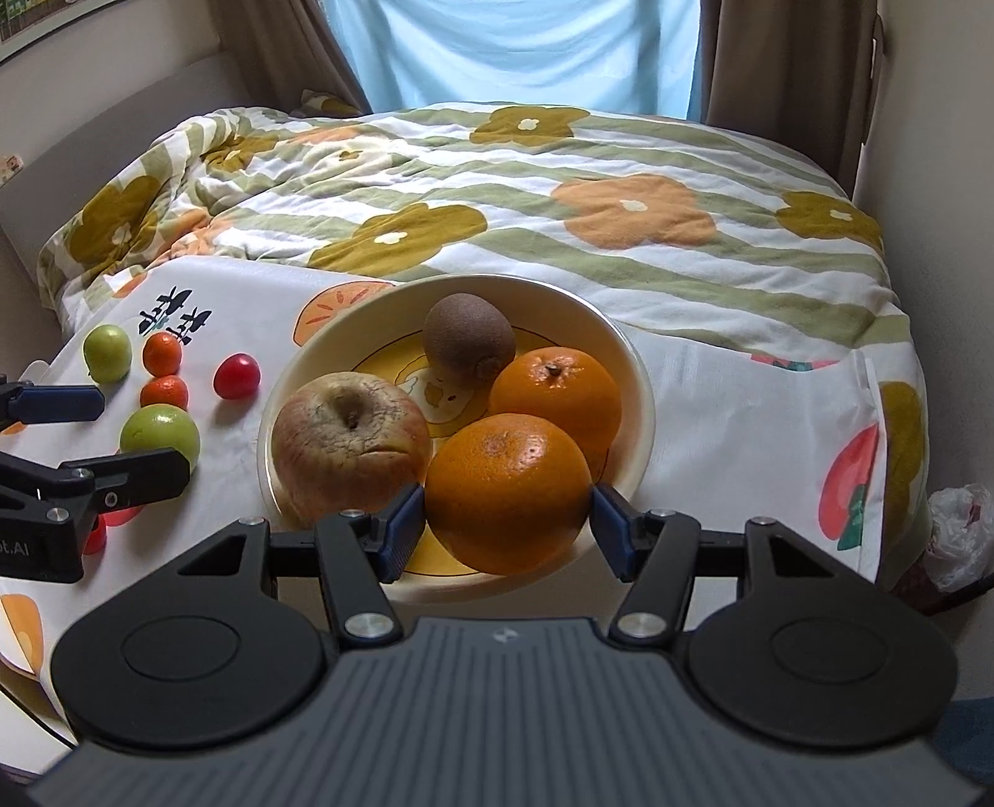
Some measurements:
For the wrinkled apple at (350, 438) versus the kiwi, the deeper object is the kiwi.
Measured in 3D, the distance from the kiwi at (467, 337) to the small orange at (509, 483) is 13 centimetres.
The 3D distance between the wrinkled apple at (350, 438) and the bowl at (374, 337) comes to 12 centimetres.
